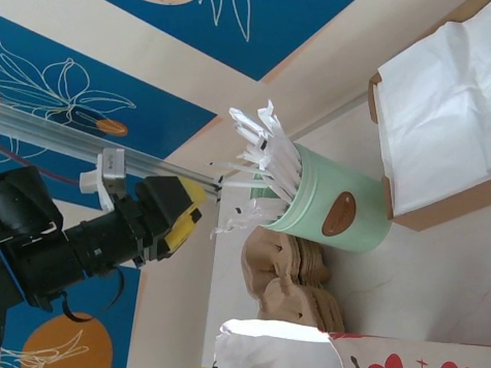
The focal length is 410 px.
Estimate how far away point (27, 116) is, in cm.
76.6
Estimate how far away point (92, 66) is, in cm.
62.4
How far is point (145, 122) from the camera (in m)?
0.769
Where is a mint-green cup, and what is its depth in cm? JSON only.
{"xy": [338, 211], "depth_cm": 47.2}
